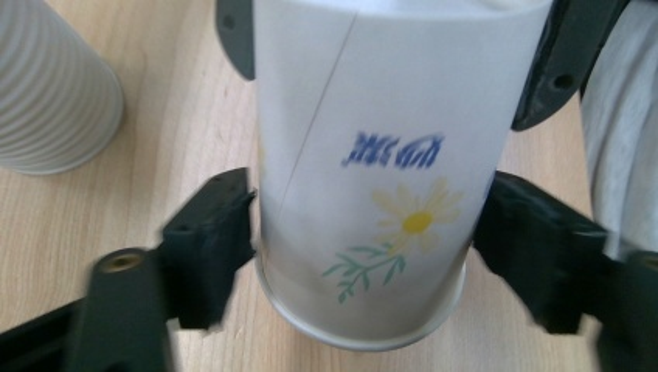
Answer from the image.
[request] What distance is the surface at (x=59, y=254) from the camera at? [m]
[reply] 0.16
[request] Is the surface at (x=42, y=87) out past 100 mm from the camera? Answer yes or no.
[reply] yes
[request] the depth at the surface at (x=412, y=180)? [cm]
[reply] 6
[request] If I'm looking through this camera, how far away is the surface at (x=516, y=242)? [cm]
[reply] 7
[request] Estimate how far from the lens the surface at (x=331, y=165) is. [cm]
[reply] 6
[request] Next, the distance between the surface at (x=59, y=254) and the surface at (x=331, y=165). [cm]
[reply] 17
